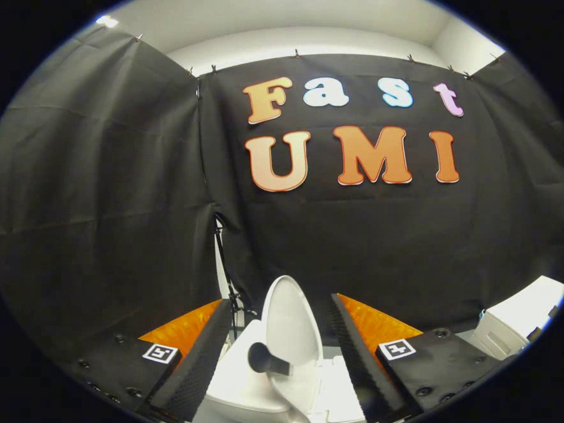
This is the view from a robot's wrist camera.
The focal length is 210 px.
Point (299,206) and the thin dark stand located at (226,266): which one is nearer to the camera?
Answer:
Point (299,206).
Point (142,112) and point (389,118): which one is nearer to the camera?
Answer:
Point (142,112).
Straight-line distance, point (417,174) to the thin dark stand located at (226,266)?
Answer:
134.9 cm.
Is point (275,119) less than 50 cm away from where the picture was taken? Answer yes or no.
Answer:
No.
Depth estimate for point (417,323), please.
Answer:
99.5 cm.
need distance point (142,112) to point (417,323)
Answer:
208.6 cm.
